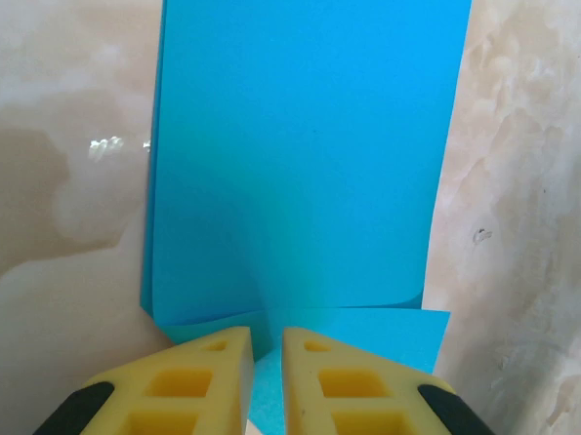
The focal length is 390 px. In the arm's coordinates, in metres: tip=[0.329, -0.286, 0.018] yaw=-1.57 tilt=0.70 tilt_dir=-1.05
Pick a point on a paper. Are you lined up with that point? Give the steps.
Paper: pixel (298, 142)
Spot straight below the gripper: (259, 340)
Offset right in the picture ≈ 0.011 m
Offset up in the picture ≈ 0.049 m
Picture right, in the arm's axes = (cos(yaw), sin(yaw)) = (cos(-1.57), sin(-1.57)) = (0.001, -1.000)
Picture up, in the arm's axes = (-sin(yaw), cos(yaw)) = (1.000, 0.001)
Move = offset right × picture right + offset up × picture up = 0.011 × (0.001, -1.000) + 0.049 × (1.000, 0.001) = (0.049, -0.011) m
New position = tip + move = (0.329, -0.286) + (0.049, -0.011) = (0.378, -0.297) m
Distance to move = √(0.049² + (-0.011)²) = 0.050 m
Lined up (within 0.02 m)? 0.050 ≥ 0.02, so no
